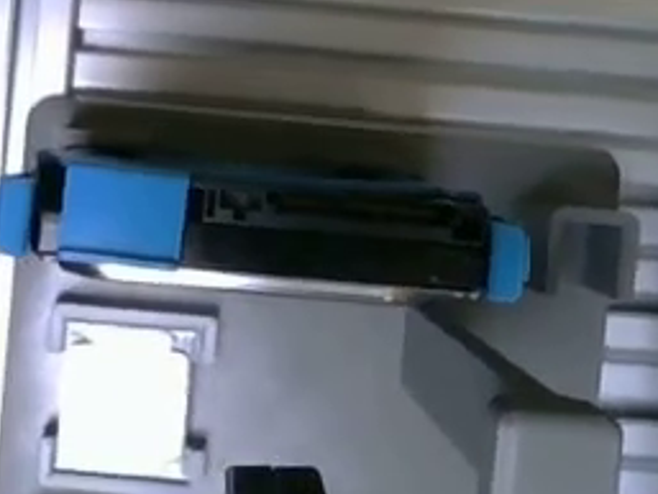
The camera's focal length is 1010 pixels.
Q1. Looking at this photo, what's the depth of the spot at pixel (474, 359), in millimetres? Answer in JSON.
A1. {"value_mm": 296}

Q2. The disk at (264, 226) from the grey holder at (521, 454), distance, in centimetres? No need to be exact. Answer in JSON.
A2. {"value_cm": 8}

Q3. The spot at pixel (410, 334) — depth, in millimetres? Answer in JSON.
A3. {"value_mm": 370}

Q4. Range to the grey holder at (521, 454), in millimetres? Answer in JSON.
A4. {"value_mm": 243}

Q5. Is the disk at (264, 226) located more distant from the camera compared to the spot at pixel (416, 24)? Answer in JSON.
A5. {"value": false}

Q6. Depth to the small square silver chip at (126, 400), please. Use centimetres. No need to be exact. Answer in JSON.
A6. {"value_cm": 35}

